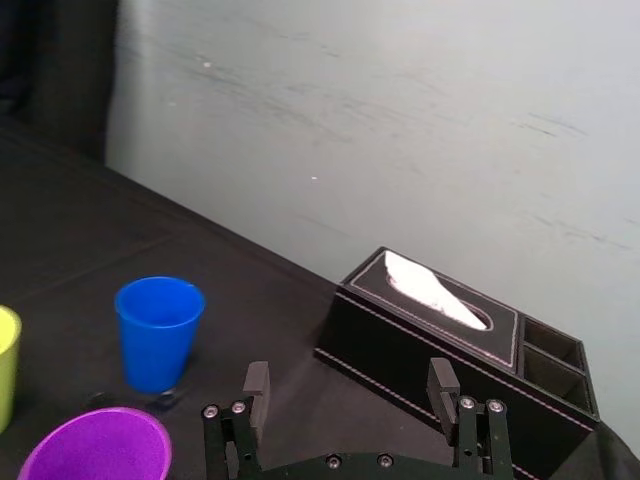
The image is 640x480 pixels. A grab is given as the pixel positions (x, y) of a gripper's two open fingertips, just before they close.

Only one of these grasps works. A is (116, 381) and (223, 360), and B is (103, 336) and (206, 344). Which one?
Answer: B

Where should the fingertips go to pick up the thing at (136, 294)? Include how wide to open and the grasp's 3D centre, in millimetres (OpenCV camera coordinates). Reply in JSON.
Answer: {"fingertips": [[100, 326], [212, 329]], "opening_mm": 85, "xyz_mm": [-135, 67, 321]}

